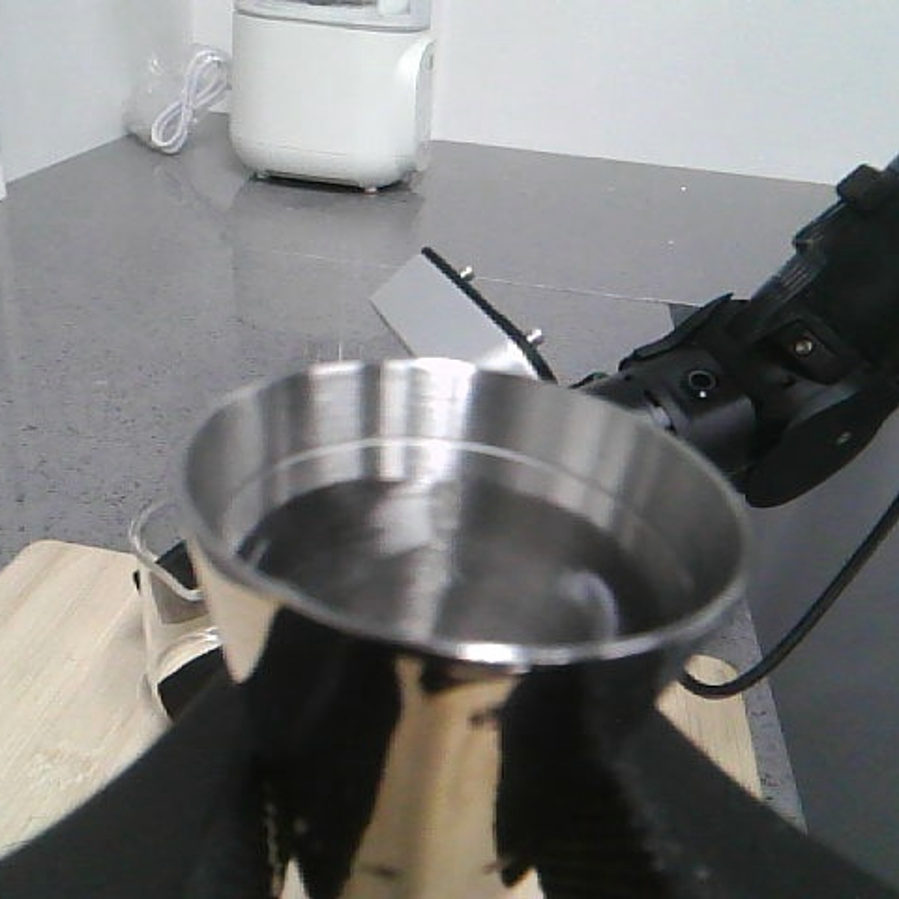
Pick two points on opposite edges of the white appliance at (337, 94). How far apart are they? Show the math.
True size ≈ 20.9 cm
Endpoints: (231, 94), (431, 94)
Apparent size = 431 − 231 = 200 px
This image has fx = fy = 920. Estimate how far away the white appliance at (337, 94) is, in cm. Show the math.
Distance from the camera = focal length × true size ÷ apparent size = 920 × 20.9 ÷ 200 = 96.1 cm
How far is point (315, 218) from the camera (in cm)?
89.0
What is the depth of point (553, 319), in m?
0.709
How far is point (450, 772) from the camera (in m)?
0.073
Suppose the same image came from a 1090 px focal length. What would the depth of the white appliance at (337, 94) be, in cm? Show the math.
Distance from the camera = focal length × true size ÷ apparent size = 1090 × 20.9 ÷ 200 = 113.9 cm
